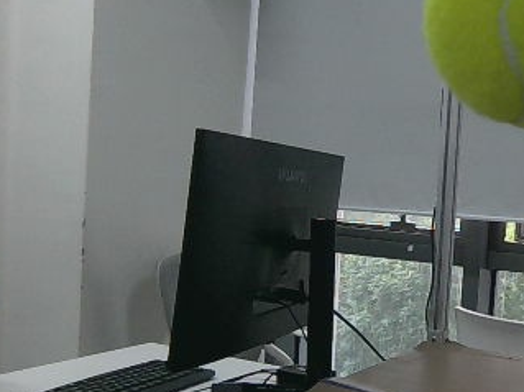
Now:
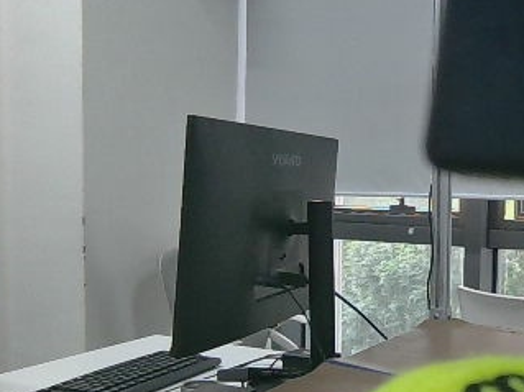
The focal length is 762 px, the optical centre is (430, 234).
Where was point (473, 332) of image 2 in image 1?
[471, 357]
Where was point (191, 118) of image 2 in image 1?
[200, 132]
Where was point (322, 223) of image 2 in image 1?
[324, 241]
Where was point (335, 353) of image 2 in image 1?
[331, 371]
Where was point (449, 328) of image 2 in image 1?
[446, 352]
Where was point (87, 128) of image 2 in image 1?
[93, 131]
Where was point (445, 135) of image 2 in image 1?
moved
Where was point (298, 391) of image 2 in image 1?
out of view
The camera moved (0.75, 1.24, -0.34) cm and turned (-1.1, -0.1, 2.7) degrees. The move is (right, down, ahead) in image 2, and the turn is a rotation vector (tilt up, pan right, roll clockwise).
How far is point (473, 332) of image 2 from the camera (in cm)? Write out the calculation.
Same point in image 1: (471, 357)
Lens distortion: small
With the camera's turn undone = (471, 357) rotated by (1.1, 0.1, -2.7) degrees = (478, 340)
Disparity in y = 340 - 332 = 8 px, too small to triangulate
Estimated depth ≈ 131.5 cm
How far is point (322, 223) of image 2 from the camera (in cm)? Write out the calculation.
Same point in image 1: (324, 241)
Lens distortion: small
With the camera's turn undone = (324, 241) rotated by (1.1, 0.1, -2.7) degrees = (325, 231)
Disparity in y = 231 - 223 = 8 px, too small to triangulate
Estimated depth ≈ 119.1 cm
